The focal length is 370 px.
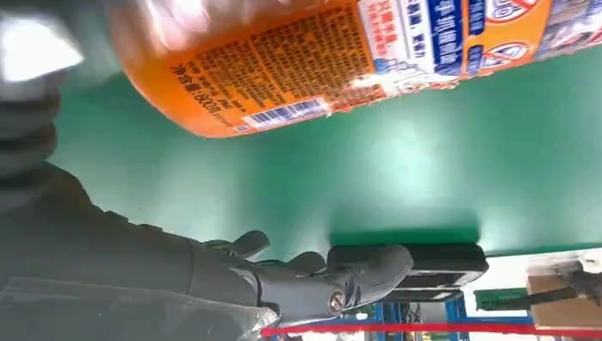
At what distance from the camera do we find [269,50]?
108 millimetres

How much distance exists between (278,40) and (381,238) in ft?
1.638

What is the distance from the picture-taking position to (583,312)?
0.805m

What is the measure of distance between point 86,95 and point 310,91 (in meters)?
0.192

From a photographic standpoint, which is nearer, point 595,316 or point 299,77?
point 299,77

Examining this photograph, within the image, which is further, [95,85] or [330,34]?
[95,85]

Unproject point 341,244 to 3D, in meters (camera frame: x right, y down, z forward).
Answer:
(0.066, 0.121, 0.604)

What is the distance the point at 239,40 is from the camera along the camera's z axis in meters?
0.105

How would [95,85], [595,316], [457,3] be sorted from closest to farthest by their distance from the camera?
1. [457,3]
2. [95,85]
3. [595,316]

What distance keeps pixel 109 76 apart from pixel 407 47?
0.623ft

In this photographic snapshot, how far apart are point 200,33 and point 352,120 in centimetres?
17.5

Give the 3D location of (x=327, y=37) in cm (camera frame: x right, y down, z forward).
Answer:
(0.8, -3.7, 10.4)

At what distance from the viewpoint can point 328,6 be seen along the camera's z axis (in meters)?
0.096

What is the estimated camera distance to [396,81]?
0.120 meters

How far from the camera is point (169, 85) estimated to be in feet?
0.391

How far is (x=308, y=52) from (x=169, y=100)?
1.98 inches

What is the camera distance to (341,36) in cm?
10.4

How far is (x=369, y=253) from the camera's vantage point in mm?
593

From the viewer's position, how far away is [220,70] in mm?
114

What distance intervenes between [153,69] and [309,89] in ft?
0.159

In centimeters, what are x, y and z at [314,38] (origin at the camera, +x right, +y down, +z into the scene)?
(0.4, -3.7, 10.4)

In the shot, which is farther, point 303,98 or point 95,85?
point 95,85

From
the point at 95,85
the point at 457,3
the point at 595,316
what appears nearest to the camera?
the point at 457,3
